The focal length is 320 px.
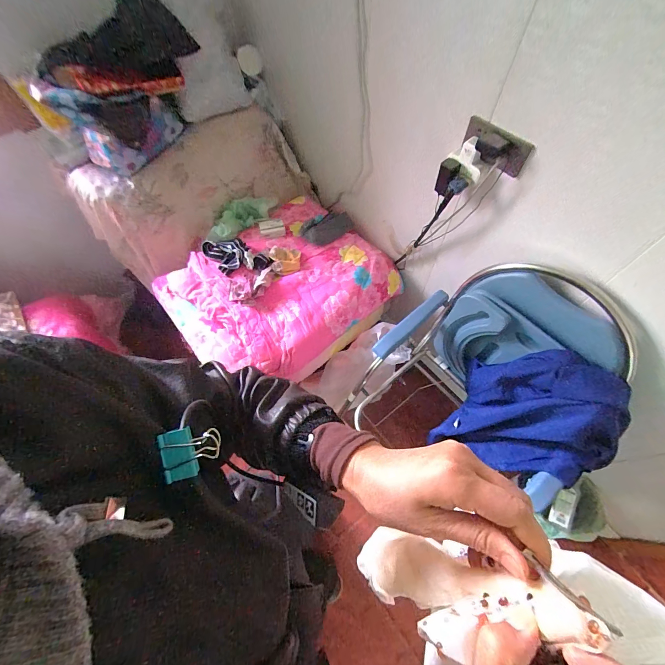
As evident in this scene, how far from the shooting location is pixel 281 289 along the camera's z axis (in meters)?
1.06

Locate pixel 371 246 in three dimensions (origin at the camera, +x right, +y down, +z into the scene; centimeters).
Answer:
(15.4, -33.8, 124.4)

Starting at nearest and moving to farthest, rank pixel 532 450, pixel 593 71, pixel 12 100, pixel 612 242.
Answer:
pixel 593 71 → pixel 612 242 → pixel 532 450 → pixel 12 100

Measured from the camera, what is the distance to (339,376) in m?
1.18

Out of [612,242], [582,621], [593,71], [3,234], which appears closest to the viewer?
[582,621]

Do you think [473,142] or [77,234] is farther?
[77,234]

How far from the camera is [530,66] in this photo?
1.857ft

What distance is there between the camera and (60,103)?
85.9 centimetres

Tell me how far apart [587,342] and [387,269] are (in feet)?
2.10

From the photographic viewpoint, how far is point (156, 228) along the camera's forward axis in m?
1.11

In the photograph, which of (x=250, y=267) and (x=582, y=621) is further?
(x=250, y=267)

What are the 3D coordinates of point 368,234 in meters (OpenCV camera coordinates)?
(0.140, -0.381, 1.231)

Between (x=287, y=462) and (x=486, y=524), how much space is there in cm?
18.2

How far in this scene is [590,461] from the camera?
742mm

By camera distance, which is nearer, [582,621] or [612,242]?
[582,621]

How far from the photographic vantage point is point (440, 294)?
951mm

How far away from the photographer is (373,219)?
3.939 feet

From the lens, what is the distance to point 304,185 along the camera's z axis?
1.43 metres

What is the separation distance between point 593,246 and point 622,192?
11.1 centimetres

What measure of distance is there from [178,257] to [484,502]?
1.25 meters

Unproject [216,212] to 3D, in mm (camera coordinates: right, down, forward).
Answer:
(-446, -458, 1214)

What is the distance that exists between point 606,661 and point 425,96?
3.325 feet

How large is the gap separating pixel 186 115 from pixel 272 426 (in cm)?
137.1
